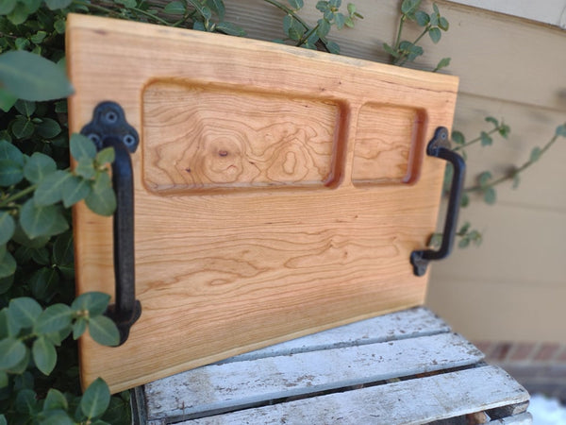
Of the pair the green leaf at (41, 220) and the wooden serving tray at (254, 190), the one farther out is the wooden serving tray.
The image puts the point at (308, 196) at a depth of 64.1 cm.
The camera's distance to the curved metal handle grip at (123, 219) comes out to 51.4 cm.
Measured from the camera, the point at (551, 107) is 90.9 cm away.
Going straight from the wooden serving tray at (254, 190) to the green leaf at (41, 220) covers 20.4 cm.
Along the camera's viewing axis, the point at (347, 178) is 66.2 cm out.
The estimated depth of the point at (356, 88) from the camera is 63.9 cm.
